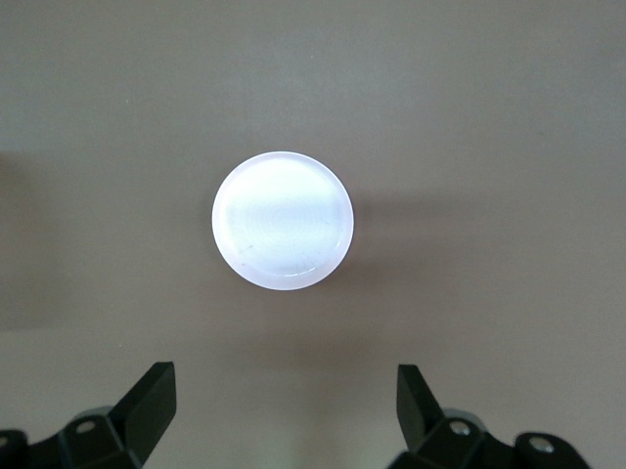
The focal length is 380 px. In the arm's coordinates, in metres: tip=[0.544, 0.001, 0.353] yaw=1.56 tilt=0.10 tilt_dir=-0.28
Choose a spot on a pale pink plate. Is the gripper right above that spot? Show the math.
Pale pink plate: pixel (282, 219)
Spot straight below the gripper: (311, 224)
Offset right in the picture ≈ -0.039 m
Offset up in the picture ≈ 0.008 m
Picture right, in the arm's axes = (cos(yaw), sin(yaw)) = (cos(1.56), sin(1.56)) = (0.011, 1.000)
Picture up, in the arm's axes = (-sin(yaw), cos(yaw)) = (-1.000, 0.011)
Move = offset right * picture right + offset up * picture up = -0.039 * (0.011, 1.000) + 0.008 * (-1.000, 0.011) = (-0.008, -0.039) m
Target = tip + move = (0.544, 0.001) + (-0.008, -0.039) = (0.536, -0.038) m
Distance to move = sqrt((-0.008)^2 + (-0.039)^2) = 0.040 m
Lined up (within 0.02 m)? 0.040 >= 0.02, so no
